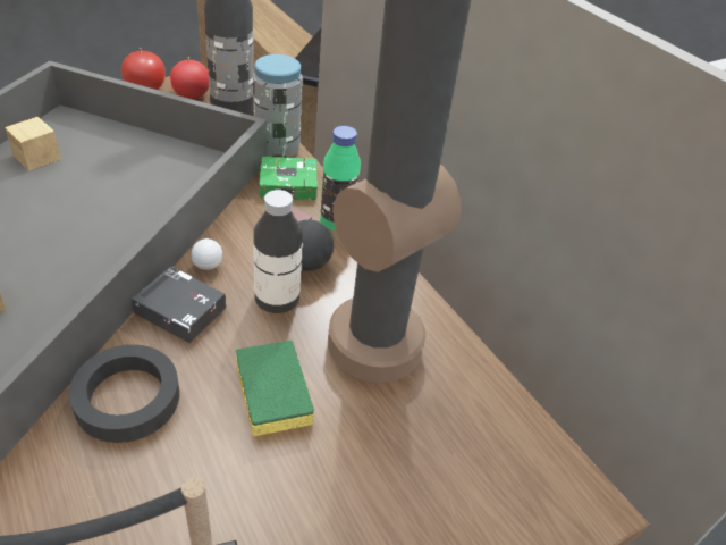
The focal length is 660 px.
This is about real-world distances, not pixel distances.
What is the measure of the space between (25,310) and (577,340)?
0.742 metres

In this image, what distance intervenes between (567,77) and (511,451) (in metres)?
0.468

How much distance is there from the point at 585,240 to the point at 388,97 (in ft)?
1.520

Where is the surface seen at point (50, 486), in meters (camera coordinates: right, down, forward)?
(-0.298, 0.204, 0.617)

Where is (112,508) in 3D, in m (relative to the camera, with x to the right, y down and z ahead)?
(-0.234, 0.220, 0.608)

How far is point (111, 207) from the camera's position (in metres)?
0.925

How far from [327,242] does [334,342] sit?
0.492 ft

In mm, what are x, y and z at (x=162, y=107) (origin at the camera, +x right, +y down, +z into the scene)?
(-318, -263, 1038)

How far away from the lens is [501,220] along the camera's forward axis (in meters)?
1.041

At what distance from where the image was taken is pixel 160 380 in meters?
0.713

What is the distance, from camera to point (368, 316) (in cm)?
71.1

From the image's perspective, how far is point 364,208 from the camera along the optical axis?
2.001 ft

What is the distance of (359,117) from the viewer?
1325 millimetres

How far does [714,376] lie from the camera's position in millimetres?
795

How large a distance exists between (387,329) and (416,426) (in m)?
0.107

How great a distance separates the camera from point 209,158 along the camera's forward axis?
1036 mm

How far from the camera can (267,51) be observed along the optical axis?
7.277 ft
